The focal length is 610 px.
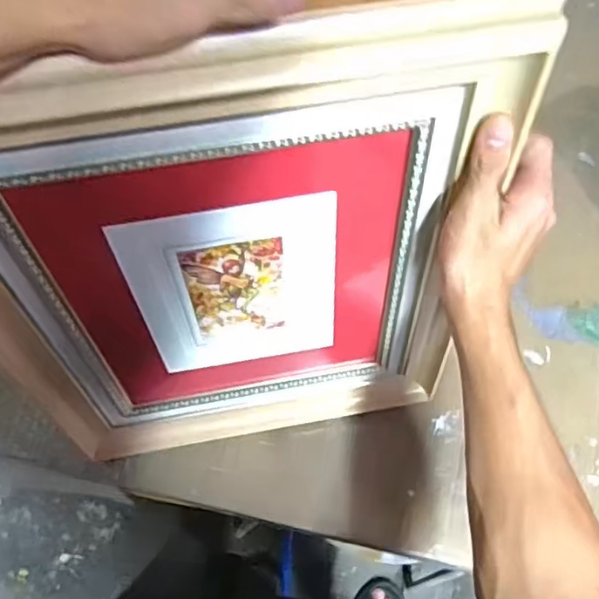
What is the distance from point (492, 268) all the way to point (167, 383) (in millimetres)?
314

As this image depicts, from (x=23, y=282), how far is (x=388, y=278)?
10.23 inches

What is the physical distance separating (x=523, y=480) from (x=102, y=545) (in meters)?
1.25

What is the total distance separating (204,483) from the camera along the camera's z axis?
61.3cm

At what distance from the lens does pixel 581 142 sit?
2.602ft

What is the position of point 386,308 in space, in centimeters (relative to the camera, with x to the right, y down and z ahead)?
(7.3, 1.0, 51.0)

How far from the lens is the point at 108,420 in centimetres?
57.5

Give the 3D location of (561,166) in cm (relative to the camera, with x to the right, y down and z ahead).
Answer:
(32.2, -15.8, 77.5)

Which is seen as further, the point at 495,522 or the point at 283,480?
the point at 283,480

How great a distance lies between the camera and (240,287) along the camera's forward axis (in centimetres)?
46.7

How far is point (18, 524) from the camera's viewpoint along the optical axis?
53.77 inches

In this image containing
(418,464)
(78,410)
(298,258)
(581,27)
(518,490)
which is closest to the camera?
(518,490)

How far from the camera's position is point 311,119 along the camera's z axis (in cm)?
34.9

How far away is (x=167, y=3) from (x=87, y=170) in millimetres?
110

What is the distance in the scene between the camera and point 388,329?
1.777ft

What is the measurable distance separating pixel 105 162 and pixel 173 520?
1.22m

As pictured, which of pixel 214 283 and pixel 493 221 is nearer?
pixel 493 221

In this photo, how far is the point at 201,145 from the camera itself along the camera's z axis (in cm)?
34.4

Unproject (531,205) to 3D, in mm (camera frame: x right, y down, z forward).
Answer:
(139, -54, 375)

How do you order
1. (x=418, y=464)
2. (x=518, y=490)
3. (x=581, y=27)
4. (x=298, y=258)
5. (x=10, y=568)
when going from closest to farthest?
(x=518, y=490)
(x=298, y=258)
(x=418, y=464)
(x=581, y=27)
(x=10, y=568)

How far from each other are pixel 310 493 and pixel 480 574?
0.28 m

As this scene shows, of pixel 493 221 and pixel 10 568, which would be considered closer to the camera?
pixel 493 221

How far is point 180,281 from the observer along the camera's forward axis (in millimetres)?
448
